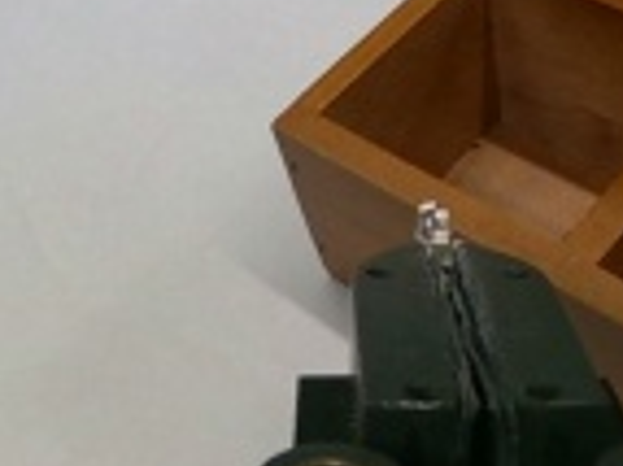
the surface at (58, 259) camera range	247 mm
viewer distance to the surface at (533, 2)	199 mm
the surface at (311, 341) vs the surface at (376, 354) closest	The surface at (376, 354)
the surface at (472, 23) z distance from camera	208 mm
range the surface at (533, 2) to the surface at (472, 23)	15 mm
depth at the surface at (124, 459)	206 mm
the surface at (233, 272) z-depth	231 mm
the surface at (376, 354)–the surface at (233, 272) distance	150 mm
